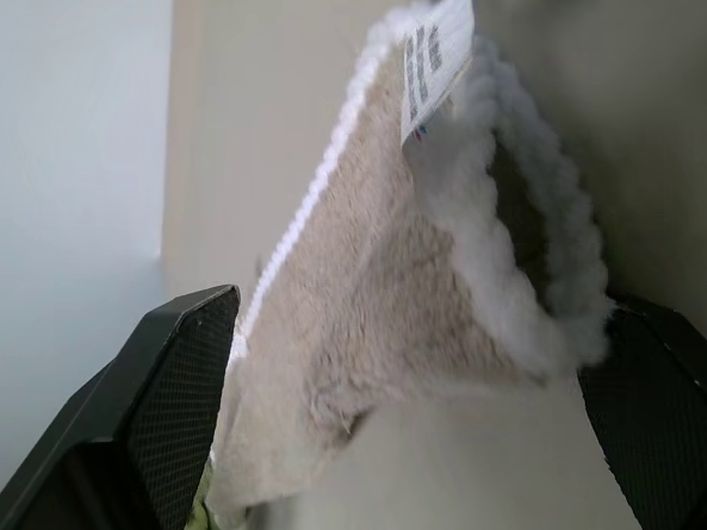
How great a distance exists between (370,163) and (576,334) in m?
0.065

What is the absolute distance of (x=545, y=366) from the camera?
0.244ft

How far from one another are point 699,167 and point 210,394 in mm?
89

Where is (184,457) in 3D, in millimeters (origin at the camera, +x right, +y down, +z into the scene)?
(-26, 30, 72)

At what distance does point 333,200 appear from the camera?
0.453ft

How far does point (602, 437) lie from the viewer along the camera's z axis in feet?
0.251

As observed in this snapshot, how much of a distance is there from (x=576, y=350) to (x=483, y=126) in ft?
0.130

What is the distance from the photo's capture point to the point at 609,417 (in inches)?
2.97

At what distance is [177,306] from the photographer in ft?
0.257

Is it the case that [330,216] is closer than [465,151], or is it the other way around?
[465,151]

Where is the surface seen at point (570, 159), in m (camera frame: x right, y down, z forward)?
(0.037, -0.018, 0.080)

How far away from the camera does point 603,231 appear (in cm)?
7.8

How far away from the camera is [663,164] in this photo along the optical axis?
0.075 m

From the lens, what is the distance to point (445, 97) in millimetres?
80

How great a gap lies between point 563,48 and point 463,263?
0.045 metres

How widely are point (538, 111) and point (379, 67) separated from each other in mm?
48

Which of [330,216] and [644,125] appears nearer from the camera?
[644,125]

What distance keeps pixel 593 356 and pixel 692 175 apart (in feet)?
0.105

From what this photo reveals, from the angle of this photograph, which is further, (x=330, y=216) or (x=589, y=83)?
(x=330, y=216)

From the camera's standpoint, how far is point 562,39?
3.34 inches

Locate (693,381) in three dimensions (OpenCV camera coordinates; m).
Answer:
(0.045, 0.015, 0.062)
